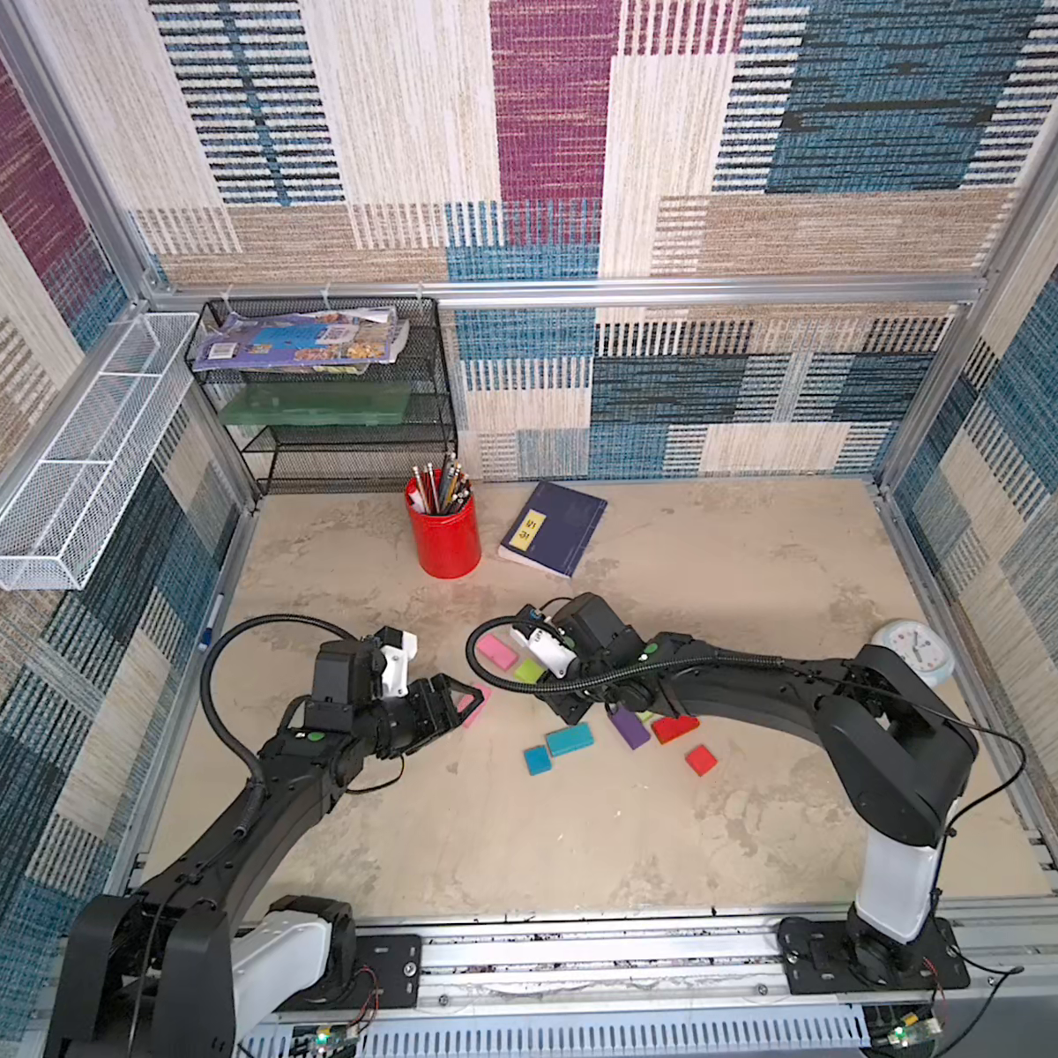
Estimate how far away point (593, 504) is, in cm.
120.0
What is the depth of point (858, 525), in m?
1.167
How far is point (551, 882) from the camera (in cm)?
81.2
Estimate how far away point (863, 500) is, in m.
1.218
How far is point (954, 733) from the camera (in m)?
0.517
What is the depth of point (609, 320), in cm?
102.6
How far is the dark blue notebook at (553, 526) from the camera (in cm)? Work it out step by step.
Actual size ≈ 14.9 cm
Edges: (514, 509), (592, 542)
Apparent size = sqrt((592 - 514)^2 + (542 - 509)^2) = 85 px
Focal length ≈ 670 px
Distance from the camera = focal length * actual size / apparent size = 670 * 14.9 / 85 = 117.4 cm
